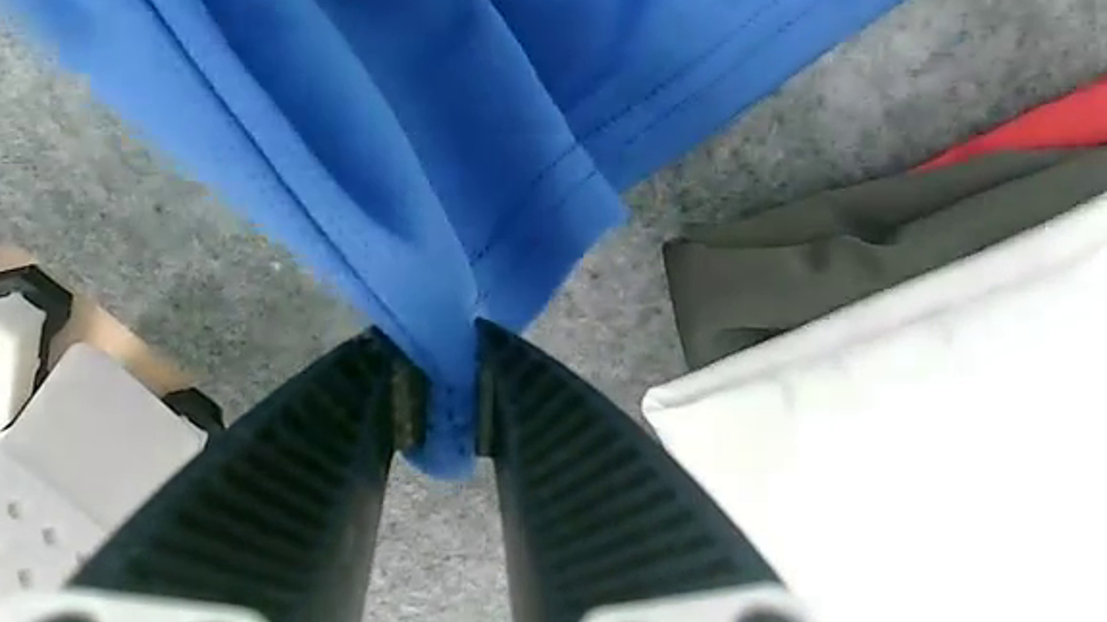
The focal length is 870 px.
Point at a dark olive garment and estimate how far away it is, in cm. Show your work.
Pixel: (799, 264)
Opposite edges: (674, 306), (1058, 146)
Apparent size = sqrt((1058 - 674)^2 + (306 - 146)^2) = 416 px
Real size: about 10.4 cm
Distance = focal length * real size / apparent size = 870 * 10.4 / 416 = 21.8 cm
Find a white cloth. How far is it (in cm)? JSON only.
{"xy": [915, 505], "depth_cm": 20.9}
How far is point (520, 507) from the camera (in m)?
0.098
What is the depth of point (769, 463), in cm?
20.9
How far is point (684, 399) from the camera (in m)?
0.213
